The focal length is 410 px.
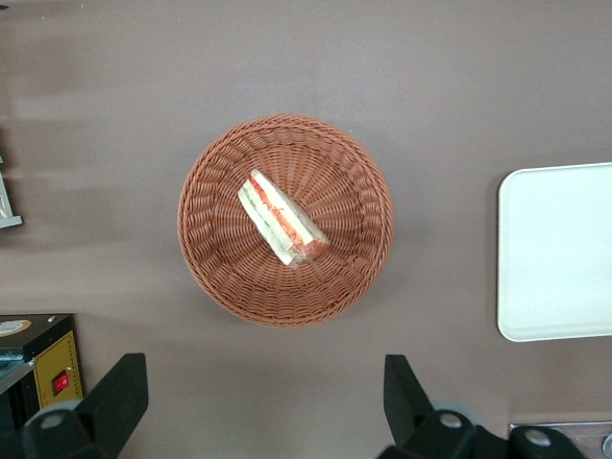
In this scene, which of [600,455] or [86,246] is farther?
[600,455]

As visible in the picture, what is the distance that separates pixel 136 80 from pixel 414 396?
0.590m

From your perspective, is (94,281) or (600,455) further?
(600,455)

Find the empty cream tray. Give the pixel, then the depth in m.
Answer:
(567,251), 0.609 m

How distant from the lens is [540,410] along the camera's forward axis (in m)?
0.656

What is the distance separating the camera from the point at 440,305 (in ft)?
2.055

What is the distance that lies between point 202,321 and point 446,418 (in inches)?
22.58

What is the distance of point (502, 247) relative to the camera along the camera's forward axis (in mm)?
607

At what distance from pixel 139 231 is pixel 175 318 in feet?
0.486

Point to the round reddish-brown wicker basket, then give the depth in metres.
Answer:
(201, 247), 0.576 metres

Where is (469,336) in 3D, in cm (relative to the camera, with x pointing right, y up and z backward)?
(25.6, -16.8, -63.5)

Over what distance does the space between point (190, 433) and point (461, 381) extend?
45.3cm

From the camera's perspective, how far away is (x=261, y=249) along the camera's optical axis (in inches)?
23.61

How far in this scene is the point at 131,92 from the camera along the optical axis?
0.573 metres

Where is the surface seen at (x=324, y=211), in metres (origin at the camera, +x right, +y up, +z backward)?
(0.027, 0.026, -0.583)

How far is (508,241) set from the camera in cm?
60.6

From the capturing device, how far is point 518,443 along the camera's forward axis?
95 mm

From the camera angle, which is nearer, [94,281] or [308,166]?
[308,166]

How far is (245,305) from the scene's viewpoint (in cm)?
58.2
